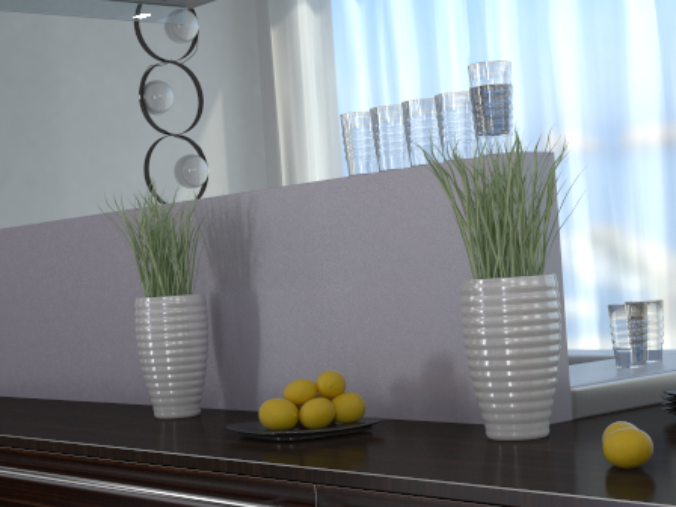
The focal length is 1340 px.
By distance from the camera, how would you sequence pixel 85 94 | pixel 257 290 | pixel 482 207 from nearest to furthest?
pixel 482 207, pixel 257 290, pixel 85 94

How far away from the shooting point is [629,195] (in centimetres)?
560

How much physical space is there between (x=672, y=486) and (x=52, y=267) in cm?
206

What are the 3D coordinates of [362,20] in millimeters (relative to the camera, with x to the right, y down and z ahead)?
(118, -1143, 6620)

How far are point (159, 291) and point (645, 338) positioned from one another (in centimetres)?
94

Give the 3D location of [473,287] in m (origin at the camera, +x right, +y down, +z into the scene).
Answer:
(0.20, 0.05, 2.04)

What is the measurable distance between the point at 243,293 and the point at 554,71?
135 inches

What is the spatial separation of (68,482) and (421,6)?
4.46 meters

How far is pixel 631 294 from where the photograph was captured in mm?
5609

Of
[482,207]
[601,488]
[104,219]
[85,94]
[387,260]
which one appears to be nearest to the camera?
[601,488]

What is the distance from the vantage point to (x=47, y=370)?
131 inches

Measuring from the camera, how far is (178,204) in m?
2.88

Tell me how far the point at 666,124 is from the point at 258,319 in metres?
3.14

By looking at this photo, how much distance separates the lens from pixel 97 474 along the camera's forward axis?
229 centimetres

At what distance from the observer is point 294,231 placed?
2603mm

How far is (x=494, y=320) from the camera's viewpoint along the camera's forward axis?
6.61 feet

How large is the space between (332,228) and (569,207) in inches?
136

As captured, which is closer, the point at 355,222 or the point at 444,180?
the point at 444,180

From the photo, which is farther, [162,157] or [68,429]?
[162,157]

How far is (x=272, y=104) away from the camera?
286 inches

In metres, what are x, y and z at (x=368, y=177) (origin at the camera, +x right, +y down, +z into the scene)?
(0.05, -0.14, 2.45)

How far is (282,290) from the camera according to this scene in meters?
2.64

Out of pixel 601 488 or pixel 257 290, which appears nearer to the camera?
pixel 601 488
